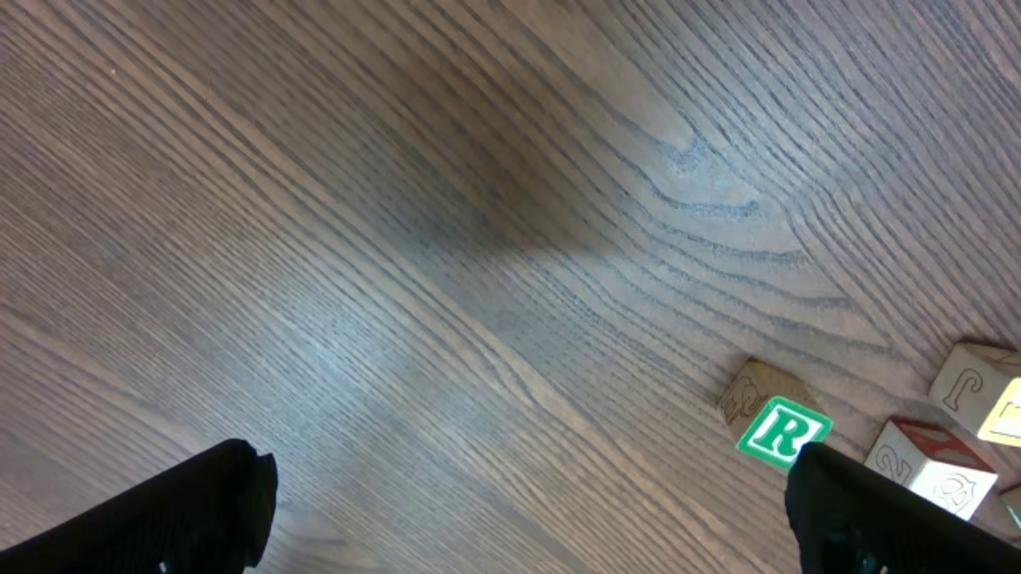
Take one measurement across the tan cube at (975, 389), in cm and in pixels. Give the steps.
True size ~ 3.8 cm
Edge pixels: (975, 345), (975, 434)
Size in the image = 434 - 345 = 89 px
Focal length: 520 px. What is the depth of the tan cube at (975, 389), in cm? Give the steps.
Depth = focal length * true size / size in the image = 520 * 3.8 / 89 = 22.2 cm
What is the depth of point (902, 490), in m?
0.072
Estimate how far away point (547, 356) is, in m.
0.245
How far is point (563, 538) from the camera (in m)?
0.285
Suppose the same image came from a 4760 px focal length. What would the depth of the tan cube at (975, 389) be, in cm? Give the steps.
Depth = focal length * true size / size in the image = 4760 * 3.8 / 89 = 203.2 cm
